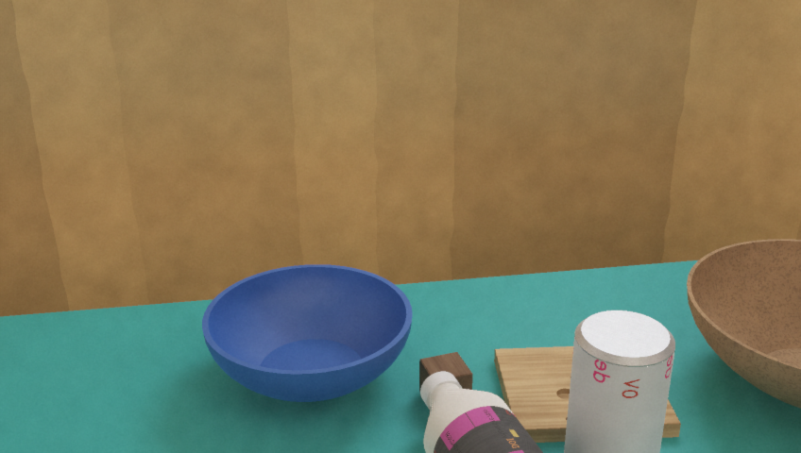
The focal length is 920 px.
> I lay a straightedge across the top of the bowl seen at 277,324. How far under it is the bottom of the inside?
About 5.3 cm
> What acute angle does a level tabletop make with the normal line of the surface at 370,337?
About 49°
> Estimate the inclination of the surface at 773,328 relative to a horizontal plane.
About 36°
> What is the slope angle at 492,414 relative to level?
About 9°
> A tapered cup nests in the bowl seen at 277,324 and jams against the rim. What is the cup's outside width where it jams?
About 16.2 cm
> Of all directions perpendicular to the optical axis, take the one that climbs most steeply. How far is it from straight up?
About 26°
